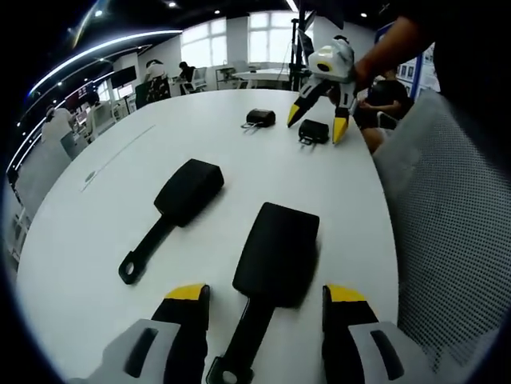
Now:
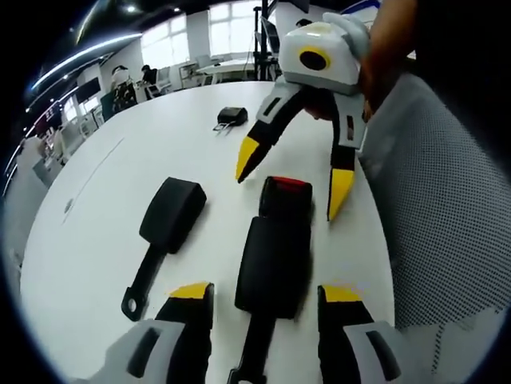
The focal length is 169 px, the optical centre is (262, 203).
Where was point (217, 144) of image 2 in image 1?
[244, 141]
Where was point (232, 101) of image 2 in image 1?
[263, 104]
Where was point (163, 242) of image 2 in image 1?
[175, 212]
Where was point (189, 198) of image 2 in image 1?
[208, 177]
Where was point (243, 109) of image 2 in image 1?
[272, 112]
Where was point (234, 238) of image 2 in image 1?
[243, 222]
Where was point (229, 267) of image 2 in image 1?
[233, 248]
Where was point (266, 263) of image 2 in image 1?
[268, 243]
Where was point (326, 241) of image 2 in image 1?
[335, 238]
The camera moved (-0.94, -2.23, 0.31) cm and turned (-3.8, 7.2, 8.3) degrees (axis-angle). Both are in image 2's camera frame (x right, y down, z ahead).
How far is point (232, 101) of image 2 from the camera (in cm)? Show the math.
In image 1: (263, 104)
Lens distortion: too large to triangulate
Estimated depth ≈ 39.6 cm
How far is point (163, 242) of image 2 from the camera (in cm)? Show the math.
In image 1: (175, 212)
Lens distortion: too large to triangulate
Estimated depth ≈ 13.3 cm
